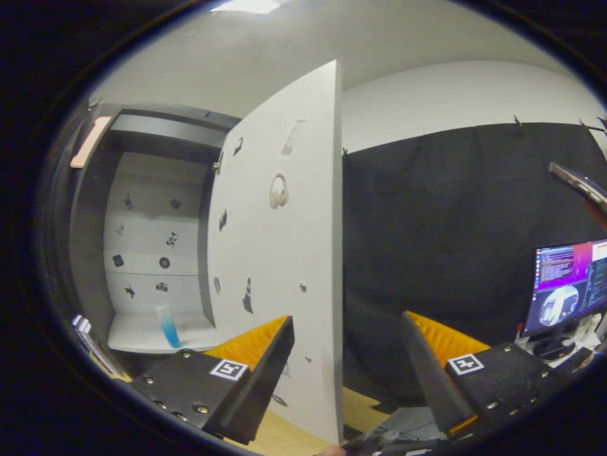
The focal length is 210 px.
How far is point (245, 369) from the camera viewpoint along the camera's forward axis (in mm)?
71

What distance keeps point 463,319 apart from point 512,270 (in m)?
0.358

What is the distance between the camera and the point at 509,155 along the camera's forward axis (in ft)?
1.956

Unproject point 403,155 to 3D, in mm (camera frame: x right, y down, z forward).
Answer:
(594, -529, 1104)

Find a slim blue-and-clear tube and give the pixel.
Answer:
(167, 325)

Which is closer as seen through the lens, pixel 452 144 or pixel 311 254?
pixel 311 254

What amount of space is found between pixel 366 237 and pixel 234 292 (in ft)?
3.309

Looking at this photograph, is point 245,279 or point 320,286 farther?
point 245,279

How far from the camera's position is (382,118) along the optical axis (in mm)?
1399

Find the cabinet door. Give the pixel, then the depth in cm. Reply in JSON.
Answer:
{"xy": [282, 253], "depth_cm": 22.2}

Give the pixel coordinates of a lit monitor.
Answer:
[570, 285]

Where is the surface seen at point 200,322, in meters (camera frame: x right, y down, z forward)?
(-0.363, 0.341, 0.557)

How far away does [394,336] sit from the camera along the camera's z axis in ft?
3.013

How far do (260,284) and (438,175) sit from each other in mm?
1091

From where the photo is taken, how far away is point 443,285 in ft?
2.583

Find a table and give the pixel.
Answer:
(292, 437)

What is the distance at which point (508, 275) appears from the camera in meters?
0.543

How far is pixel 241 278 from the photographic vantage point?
297 mm

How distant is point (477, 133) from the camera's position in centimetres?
75.0

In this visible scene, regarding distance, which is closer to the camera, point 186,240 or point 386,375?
point 186,240

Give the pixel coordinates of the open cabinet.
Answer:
[149, 240]

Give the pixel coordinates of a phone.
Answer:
(595, 199)

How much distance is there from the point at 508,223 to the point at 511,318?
1.696 ft
